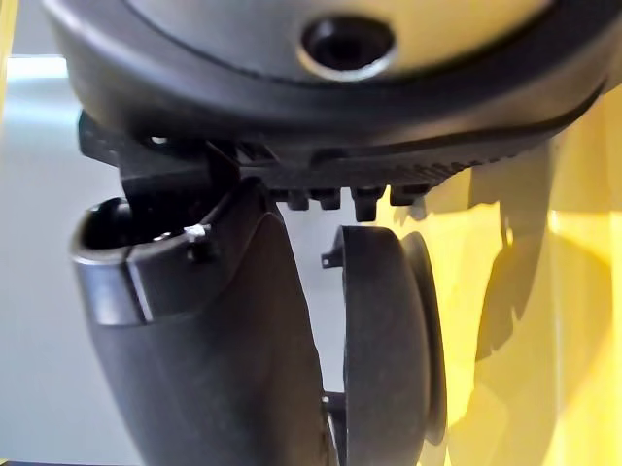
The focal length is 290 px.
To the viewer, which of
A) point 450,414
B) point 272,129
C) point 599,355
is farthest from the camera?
point 450,414

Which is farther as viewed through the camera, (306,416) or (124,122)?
(306,416)

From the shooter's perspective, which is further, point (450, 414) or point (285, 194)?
point (450, 414)

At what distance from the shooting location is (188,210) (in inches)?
2.57

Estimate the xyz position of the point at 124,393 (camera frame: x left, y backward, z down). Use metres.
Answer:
(0.040, -0.061, 0.033)

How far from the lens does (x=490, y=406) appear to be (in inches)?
4.72

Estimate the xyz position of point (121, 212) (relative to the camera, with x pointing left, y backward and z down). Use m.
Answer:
(0.044, -0.066, -0.006)

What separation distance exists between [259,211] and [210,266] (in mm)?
20

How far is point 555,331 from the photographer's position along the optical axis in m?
0.091

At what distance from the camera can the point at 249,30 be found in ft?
0.144

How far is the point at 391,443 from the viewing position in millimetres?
148

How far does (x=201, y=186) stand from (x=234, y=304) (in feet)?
0.084

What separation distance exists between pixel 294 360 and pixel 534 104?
79mm

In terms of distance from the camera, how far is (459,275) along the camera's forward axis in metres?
0.138

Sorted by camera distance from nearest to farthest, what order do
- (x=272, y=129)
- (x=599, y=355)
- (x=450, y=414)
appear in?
(x=272, y=129), (x=599, y=355), (x=450, y=414)

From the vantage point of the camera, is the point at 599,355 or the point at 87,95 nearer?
the point at 87,95

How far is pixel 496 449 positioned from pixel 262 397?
0.347 feet

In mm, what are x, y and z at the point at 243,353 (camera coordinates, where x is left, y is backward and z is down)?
(16, -64, 25)

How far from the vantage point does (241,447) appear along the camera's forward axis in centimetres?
6.7

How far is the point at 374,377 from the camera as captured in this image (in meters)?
0.110

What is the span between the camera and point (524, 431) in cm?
10.2
